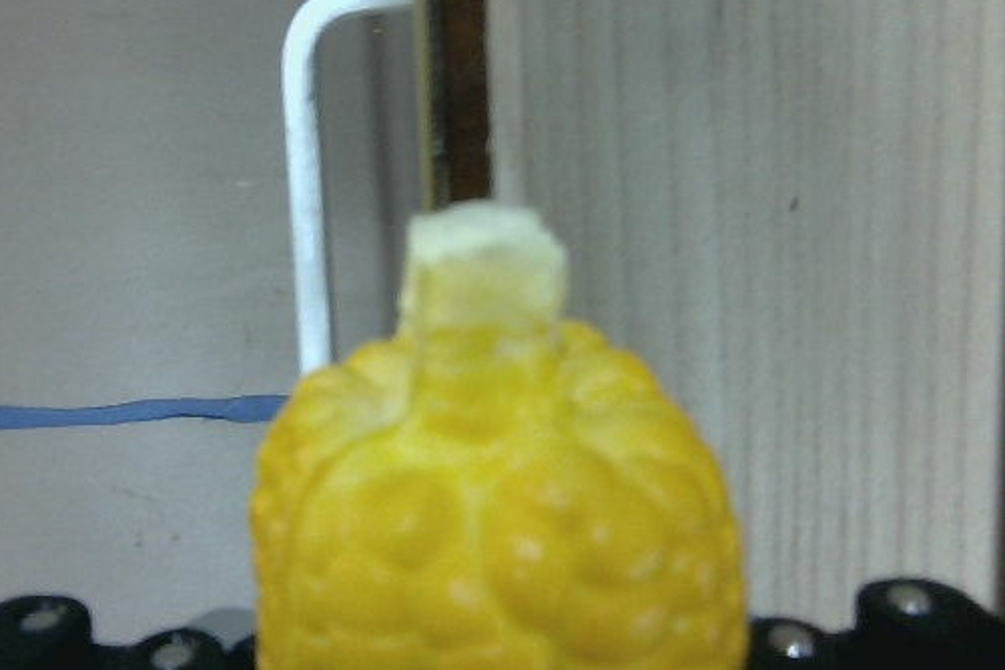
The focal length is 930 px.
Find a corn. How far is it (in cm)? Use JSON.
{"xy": [490, 512], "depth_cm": 10.0}
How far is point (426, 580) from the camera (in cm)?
9.7
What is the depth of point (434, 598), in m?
0.096
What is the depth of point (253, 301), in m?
0.377
